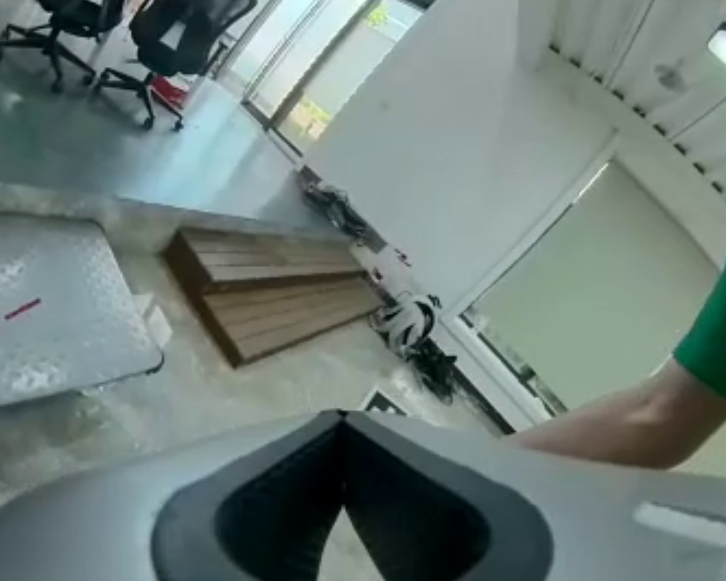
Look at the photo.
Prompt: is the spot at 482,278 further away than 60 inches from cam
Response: Yep

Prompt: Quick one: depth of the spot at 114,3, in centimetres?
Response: 102.7

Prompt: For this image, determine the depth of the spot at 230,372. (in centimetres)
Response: 131.0

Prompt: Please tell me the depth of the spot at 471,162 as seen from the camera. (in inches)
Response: 114.9

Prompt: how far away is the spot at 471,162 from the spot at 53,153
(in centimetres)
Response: 307.7

